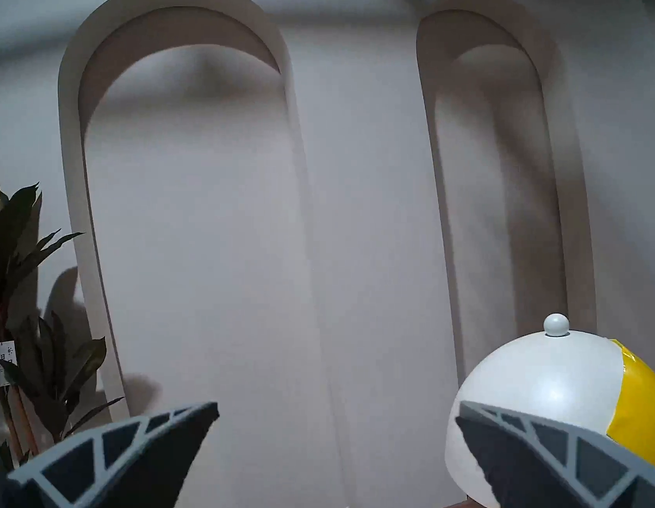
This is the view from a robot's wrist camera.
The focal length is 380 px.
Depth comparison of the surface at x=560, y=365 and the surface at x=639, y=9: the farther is the surface at x=639, y=9.
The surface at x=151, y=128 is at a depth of 1.5 meters.
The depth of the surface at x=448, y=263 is 1.8 meters.
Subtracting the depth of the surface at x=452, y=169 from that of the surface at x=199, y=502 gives -0.4 meters.
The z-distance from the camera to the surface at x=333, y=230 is 1.6 meters.
